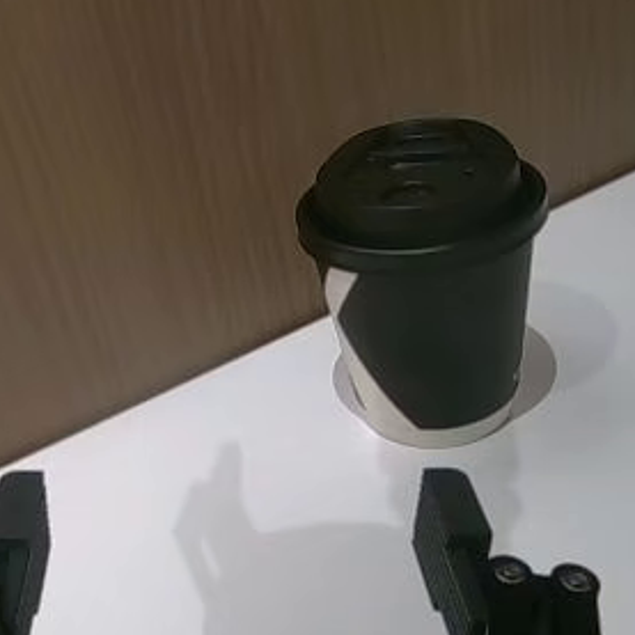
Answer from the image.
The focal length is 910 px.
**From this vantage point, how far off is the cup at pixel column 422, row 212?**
The cup at pixel column 422, row 212 sits about 29.7 cm away.

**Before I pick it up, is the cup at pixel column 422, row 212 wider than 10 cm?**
no

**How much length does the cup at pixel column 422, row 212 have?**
Roughly 12.5 cm at its longest.

